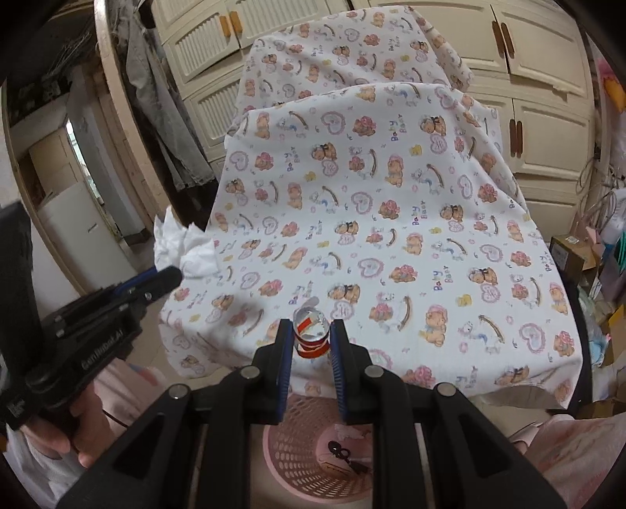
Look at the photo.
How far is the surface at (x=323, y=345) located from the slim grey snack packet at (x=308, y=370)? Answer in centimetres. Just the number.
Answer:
Not in this picture.
Along the viewing direction, how far away is the pink perforated basket? Answer in centimetres. Just the number.
Answer:
38.7
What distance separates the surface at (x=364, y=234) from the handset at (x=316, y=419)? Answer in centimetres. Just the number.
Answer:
Handset not found.
Does this frame include the small crumpled red-and-silver wrapper? (yes/no)
Answer:
Yes.
